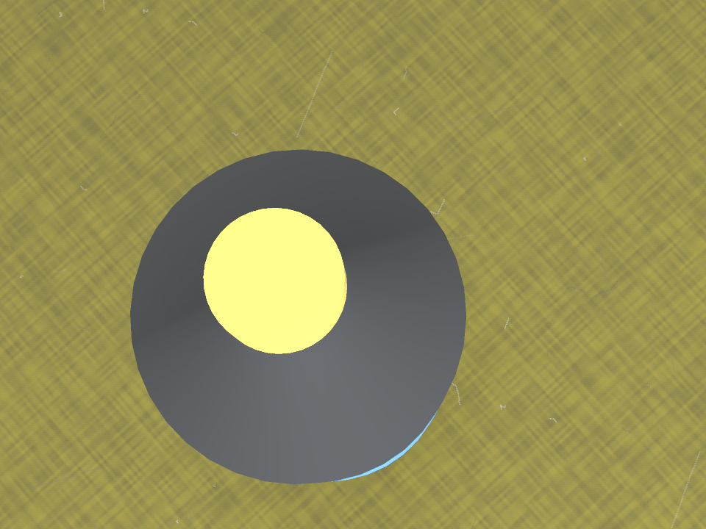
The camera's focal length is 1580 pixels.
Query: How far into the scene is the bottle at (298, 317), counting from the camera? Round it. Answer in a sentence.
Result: The range from the camera to the bottle at (298, 317) is 33 cm.
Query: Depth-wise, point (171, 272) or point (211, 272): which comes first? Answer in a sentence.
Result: Of point (171, 272) and point (211, 272), the lower depth value goes to point (211, 272).
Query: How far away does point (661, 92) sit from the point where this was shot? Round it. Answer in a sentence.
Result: Relative to the camera, point (661, 92) sits at a depth of 65 cm.
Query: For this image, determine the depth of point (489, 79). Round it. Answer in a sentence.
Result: Point (489, 79) appears at a camera distance of 66 cm.
